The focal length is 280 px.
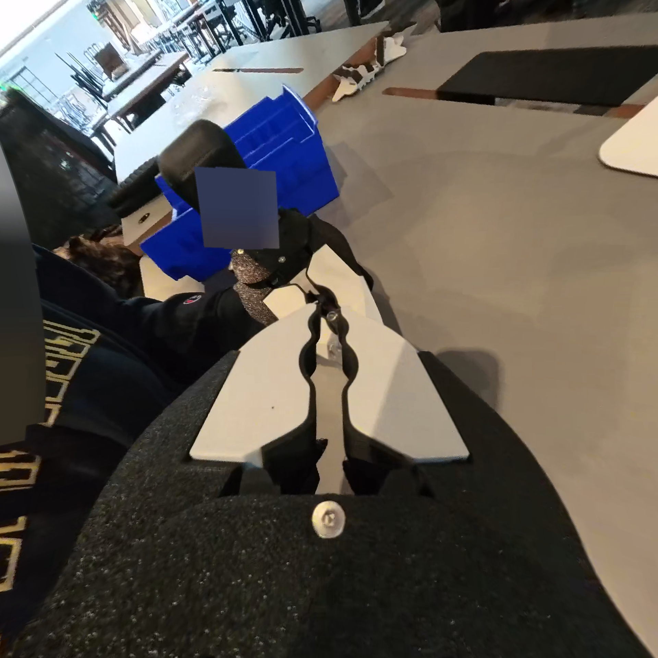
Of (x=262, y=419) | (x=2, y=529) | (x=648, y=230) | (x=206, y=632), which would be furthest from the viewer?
(x=648, y=230)

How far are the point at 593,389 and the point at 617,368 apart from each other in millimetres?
21

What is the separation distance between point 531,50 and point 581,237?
0.36 m

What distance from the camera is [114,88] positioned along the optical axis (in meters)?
2.67

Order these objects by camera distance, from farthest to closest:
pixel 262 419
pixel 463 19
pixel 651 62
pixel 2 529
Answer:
pixel 463 19
pixel 651 62
pixel 2 529
pixel 262 419

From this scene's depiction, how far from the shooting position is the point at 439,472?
0.06 metres

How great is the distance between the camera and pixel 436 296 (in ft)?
0.87

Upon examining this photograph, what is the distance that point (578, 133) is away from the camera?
0.29 meters

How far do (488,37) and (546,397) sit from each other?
601 millimetres

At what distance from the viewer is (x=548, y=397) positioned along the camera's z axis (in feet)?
0.63

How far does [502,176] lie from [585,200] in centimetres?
8.4

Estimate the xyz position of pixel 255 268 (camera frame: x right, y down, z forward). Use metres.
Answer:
(-0.057, -0.047, 0.214)

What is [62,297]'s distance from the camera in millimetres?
260

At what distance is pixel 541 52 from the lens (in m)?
0.38

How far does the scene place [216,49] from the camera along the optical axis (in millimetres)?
4463

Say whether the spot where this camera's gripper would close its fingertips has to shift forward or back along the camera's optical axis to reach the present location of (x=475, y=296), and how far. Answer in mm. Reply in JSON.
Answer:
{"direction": "forward", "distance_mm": 107}

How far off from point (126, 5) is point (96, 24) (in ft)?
1.82

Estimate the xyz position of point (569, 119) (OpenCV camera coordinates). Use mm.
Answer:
(264, -231, 303)

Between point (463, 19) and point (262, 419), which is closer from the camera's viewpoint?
point (262, 419)

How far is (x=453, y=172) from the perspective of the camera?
0.34m

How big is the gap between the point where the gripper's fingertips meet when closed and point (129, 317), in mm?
286

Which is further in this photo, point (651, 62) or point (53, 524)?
point (651, 62)

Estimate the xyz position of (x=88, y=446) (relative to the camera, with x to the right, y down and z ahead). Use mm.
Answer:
(-159, 78, 182)

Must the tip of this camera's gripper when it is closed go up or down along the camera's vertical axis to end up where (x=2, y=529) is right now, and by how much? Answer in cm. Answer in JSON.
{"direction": "down", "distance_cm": 10.7}

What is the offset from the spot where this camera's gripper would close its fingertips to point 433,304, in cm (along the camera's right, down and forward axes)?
(9.9, -1.3, 12.0)

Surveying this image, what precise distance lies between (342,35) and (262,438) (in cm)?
98.9
